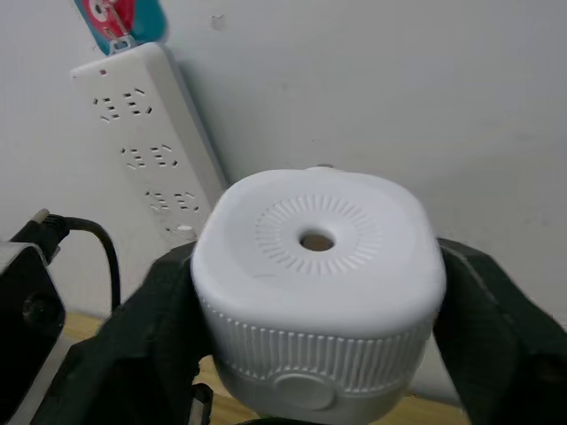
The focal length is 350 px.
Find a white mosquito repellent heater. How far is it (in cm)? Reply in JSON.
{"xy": [317, 266], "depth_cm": 7.3}
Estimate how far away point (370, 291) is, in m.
0.066
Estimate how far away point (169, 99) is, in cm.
21.9
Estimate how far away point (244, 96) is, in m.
0.239
